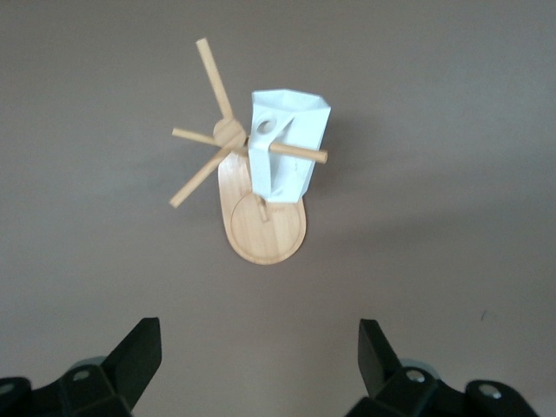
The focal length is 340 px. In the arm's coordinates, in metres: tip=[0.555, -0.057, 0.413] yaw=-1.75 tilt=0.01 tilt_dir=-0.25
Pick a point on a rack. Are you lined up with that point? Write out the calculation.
Rack: pixel (265, 236)
Going straight down, the gripper lands at: (274, 231)
Offset right in the picture ~ -0.017 m
Offset up in the picture ~ -0.008 m
Picture right, in the arm's axes = (cos(yaw), sin(yaw)) = (cos(-1.75), sin(-1.75)) = (-0.178, -0.984)
Picture up, in the arm's axes = (-sin(yaw), cos(yaw)) = (0.984, -0.178)
Move = offset right * picture right + offset up * picture up = -0.017 * (-0.178, -0.984) + (-0.008) * (0.984, -0.178) = (-0.005, 0.018) m
New position = tip + move = (0.555, -0.057) + (-0.005, 0.018) = (0.550, -0.039) m
Distance to move = sqrt((-0.005)**2 + 0.018**2) = 0.019 m
Lined up (within 0.02 m)? 0.019 < 0.02, so yes
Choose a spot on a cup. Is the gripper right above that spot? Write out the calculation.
Cup: pixel (301, 126)
Going straight down, the gripper lands at: (274, 231)
Offset right in the picture ~ 0.032 m
Offset up in the picture ~ 0.132 m
Picture right, in the arm's axes = (cos(yaw), sin(yaw)) = (cos(-1.75), sin(-1.75)) = (-0.178, -0.984)
Picture up, in the arm's axes = (-sin(yaw), cos(yaw)) = (0.984, -0.178)
Move = offset right * picture right + offset up * picture up = 0.032 * (-0.178, -0.984) + 0.132 * (0.984, -0.178) = (0.124, -0.055) m
New position = tip + move = (0.555, -0.057) + (0.124, -0.055) = (0.679, -0.112) m
Distance to move = sqrt(0.124**2 + (-0.055)**2) = 0.136 m
Lined up (within 0.02 m)? 0.136 >= 0.02, so no
